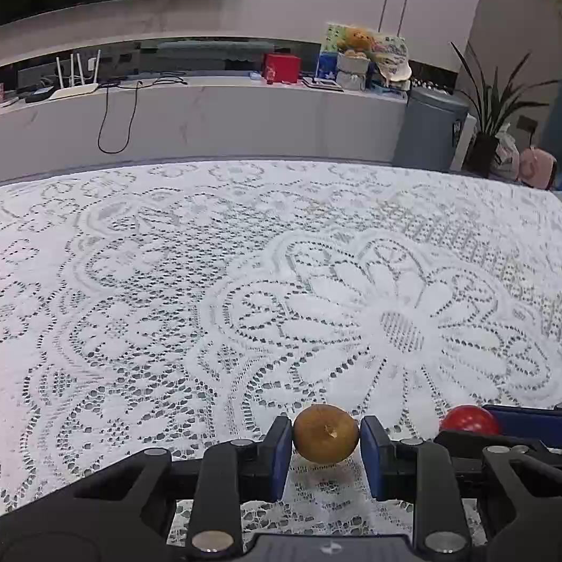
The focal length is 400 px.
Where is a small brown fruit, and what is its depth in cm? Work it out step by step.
Pixel: (323, 431)
Opposite edges: (325, 405), (325, 464)
Size in pixels = 464 - 405 = 59 px
Actual size ≈ 2.4 cm
Distance from the camera = focal length × actual size / size in pixels = 400 × 2.4 / 59 = 16.3 cm
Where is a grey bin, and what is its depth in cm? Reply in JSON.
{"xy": [435, 117], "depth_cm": 136.6}
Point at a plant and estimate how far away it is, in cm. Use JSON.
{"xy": [494, 105], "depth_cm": 166.5}
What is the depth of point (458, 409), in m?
0.187
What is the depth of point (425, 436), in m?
0.200
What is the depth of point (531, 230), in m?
0.437
